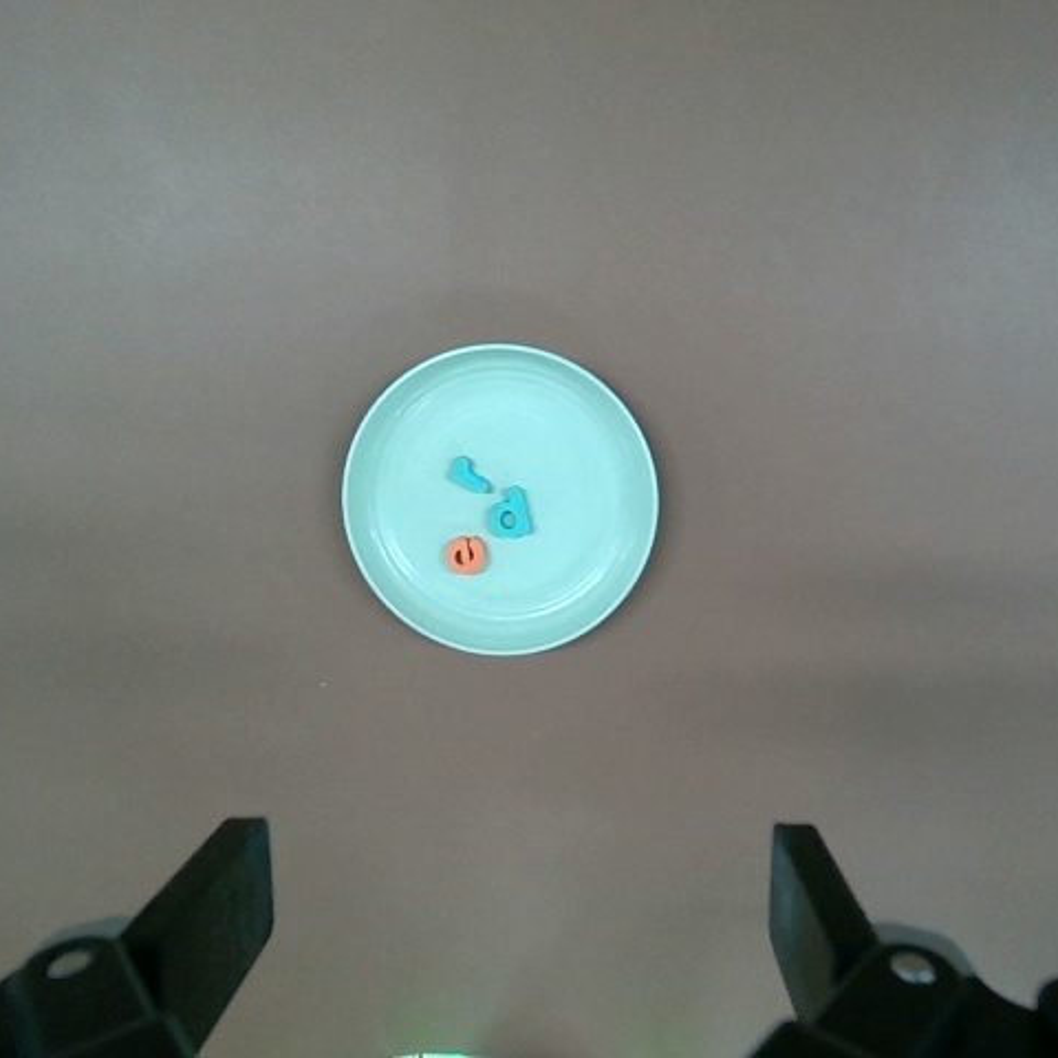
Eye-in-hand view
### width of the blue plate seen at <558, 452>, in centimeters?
19.9 cm

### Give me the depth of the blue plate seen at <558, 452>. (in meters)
0.550 m

